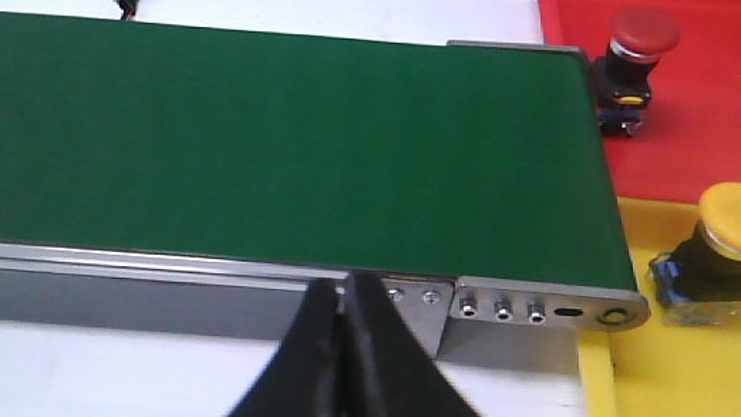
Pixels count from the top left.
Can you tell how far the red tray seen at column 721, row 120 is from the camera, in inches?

17.9 inches

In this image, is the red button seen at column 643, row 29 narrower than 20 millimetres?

no

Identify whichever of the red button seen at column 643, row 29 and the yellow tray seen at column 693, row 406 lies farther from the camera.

the red button

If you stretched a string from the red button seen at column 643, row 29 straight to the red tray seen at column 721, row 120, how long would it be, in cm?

11.0 centimetres

